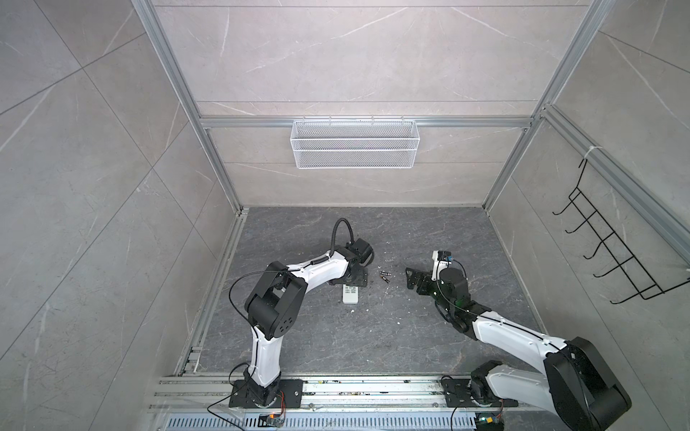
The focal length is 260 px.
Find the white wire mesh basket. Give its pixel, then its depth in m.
(332, 149), 0.896 m
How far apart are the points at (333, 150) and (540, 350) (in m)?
0.762
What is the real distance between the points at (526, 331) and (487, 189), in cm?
82.7
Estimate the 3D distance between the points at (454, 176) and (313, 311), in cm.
81.0
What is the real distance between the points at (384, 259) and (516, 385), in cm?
57.8
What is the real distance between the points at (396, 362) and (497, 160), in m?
0.881
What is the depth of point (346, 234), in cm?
113.0
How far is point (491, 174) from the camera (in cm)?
113.5
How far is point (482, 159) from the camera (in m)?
1.075
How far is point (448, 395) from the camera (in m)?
0.744
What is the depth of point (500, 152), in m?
1.050
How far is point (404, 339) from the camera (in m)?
0.851
